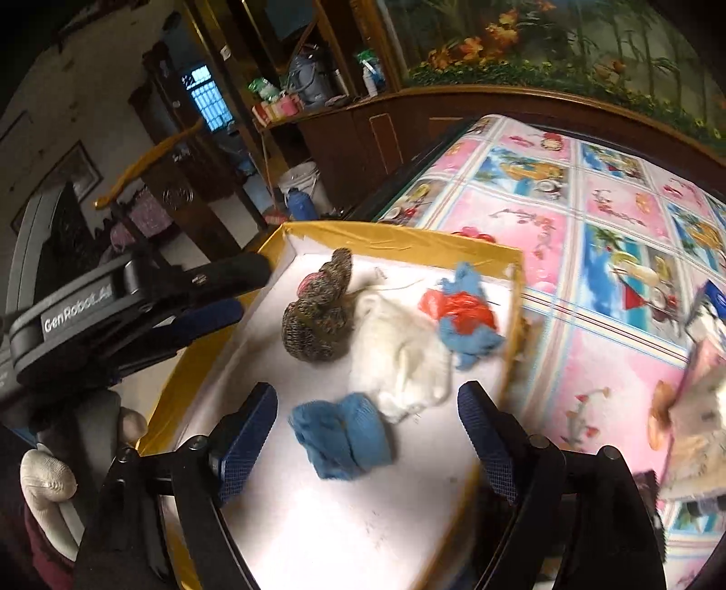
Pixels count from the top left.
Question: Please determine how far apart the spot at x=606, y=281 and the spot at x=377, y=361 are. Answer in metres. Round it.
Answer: 0.23 m

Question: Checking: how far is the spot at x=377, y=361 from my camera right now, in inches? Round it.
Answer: 7 in

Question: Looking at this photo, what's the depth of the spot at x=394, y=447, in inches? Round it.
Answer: 7 in

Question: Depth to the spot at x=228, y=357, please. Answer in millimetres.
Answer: 249 mm

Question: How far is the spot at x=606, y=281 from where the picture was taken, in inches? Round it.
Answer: 8 in

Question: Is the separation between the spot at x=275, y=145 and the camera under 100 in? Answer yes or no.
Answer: Yes

